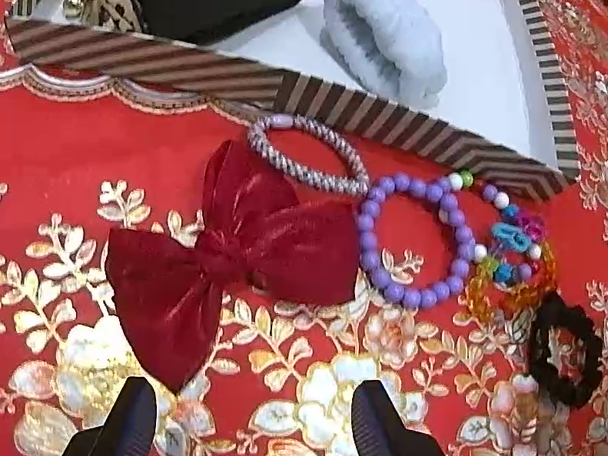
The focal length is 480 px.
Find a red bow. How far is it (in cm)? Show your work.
Position in the image: (235, 252)
Opposite edges: (117, 309), (326, 201)
Size in the image = √((326 - 117)² + (309 - 201)²) = 235 px
Physical size ≈ 9.8 cm
Distance = focal length × physical size / size in the image = 480 × 9.8 / 235 = 20.0 cm
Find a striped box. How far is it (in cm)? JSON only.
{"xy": [143, 48], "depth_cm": 20.1}
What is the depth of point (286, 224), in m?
0.195
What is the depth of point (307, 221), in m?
0.197
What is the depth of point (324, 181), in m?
0.201
